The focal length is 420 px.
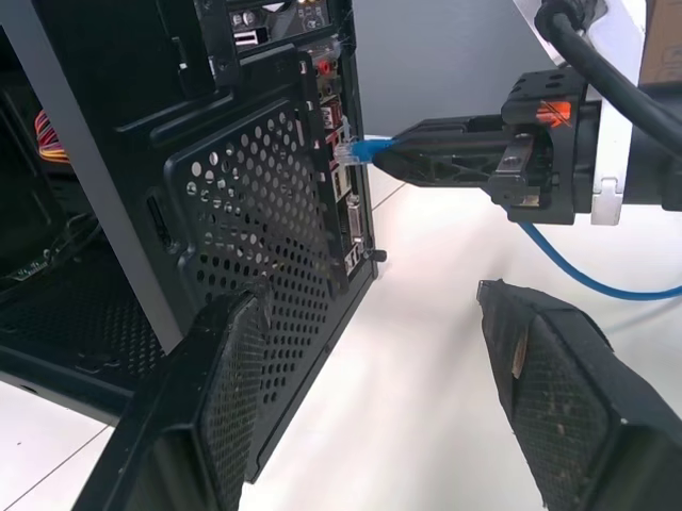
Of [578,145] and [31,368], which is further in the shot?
[31,368]

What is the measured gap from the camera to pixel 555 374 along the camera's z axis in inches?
2.66

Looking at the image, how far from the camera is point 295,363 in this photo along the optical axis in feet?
0.799

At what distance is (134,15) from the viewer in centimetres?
12.8

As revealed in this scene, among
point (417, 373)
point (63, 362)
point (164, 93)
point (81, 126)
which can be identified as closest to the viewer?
point (81, 126)

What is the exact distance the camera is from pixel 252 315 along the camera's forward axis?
0.293 ft

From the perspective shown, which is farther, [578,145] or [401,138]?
[401,138]

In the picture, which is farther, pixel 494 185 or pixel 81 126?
pixel 494 185

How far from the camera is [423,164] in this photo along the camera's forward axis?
20.6 cm

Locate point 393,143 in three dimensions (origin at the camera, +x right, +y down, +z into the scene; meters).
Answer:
(0.028, -0.060, 0.221)

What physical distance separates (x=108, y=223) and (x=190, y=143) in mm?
40

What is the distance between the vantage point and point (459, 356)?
268mm

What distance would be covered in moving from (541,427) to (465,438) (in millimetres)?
166

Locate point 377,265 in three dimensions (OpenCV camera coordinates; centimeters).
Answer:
(3.0, 0.7, 34.8)

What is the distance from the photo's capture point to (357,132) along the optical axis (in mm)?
283

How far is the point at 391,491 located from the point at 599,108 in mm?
190

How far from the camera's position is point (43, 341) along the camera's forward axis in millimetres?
324

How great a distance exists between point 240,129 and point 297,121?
4.8 centimetres

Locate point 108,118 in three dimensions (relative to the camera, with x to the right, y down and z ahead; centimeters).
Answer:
(-6.9, -4.1, 12.4)

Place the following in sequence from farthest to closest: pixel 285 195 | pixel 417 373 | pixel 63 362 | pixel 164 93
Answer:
pixel 63 362 > pixel 417 373 > pixel 285 195 > pixel 164 93

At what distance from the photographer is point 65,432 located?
26.1 cm

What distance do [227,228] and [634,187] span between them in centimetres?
15.8

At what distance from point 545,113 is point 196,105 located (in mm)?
130
